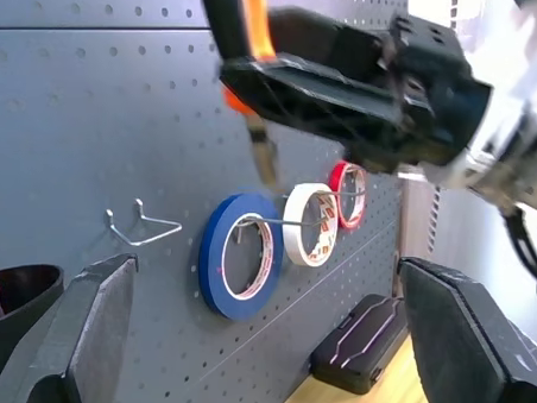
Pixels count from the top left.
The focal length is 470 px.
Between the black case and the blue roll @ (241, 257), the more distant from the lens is the black case.
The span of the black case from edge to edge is 8.1 cm.
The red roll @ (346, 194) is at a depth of 59.8 cm.
